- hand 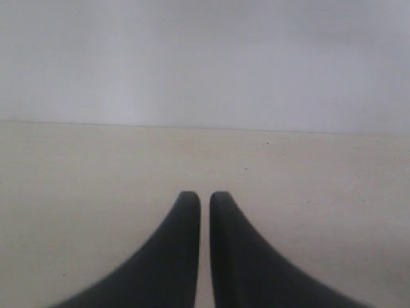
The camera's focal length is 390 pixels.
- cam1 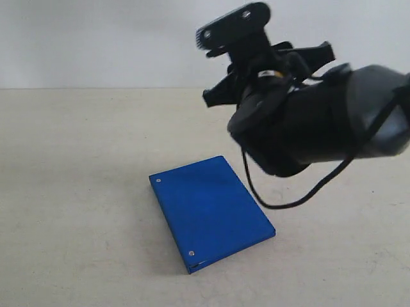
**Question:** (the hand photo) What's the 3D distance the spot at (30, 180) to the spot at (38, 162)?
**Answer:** 4.8 cm

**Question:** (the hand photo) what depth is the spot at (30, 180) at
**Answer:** 51.9 cm

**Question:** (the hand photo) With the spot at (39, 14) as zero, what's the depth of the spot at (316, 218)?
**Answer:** -12.8 cm

